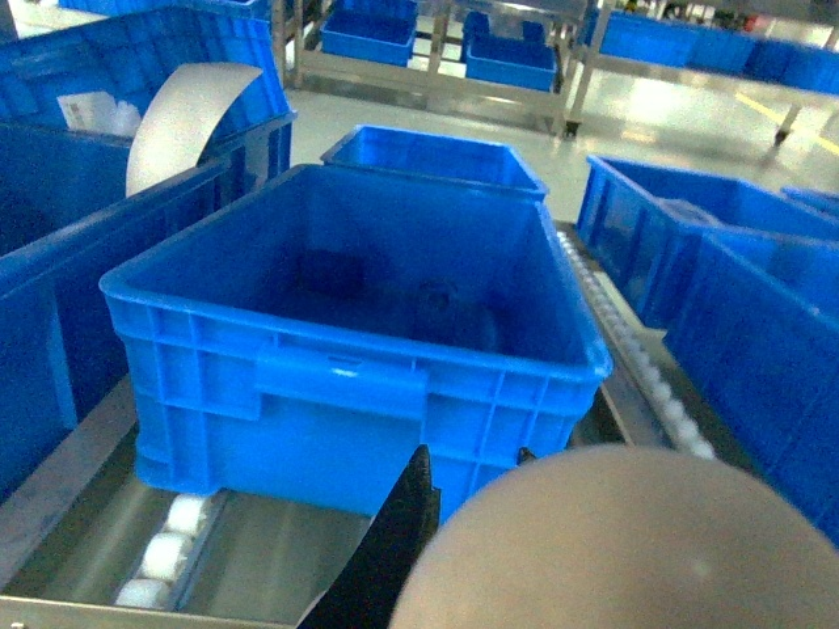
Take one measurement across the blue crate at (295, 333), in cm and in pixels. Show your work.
Actual span ≈ 30.4 cm
Edges: (112, 311), (608, 371)
Span in the image = √((608 − 112)² + (371 − 311)²) = 500 px
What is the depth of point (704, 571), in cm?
6.3
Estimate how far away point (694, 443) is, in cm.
55.2
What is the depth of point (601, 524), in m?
0.068
